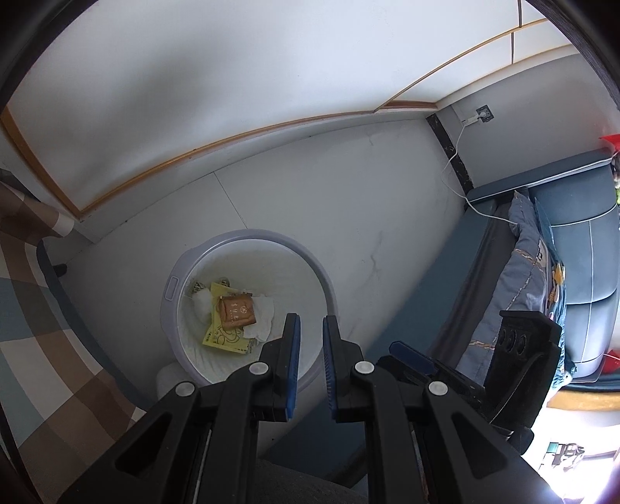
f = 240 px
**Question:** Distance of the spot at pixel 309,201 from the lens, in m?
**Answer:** I'd estimate 0.591 m.

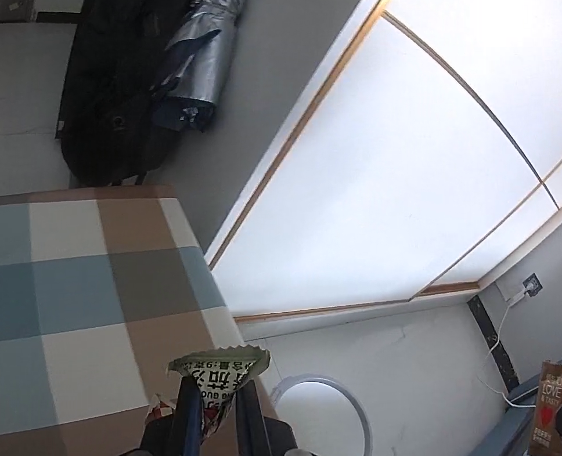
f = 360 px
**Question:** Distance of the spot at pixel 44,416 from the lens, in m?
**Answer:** I'd estimate 0.160 m.

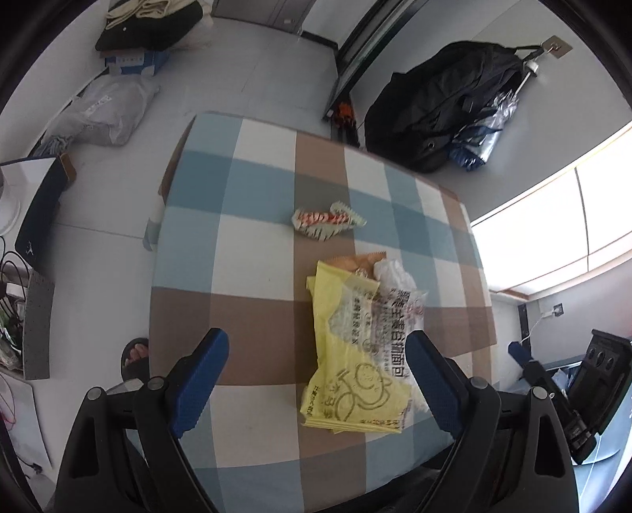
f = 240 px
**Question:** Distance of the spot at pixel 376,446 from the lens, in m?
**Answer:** I'd estimate 0.166 m.

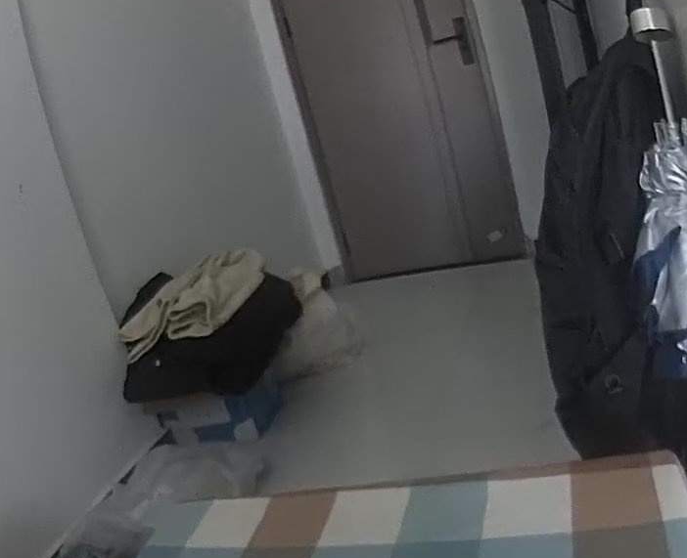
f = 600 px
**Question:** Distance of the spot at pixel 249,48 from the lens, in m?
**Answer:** I'd estimate 2.526 m.

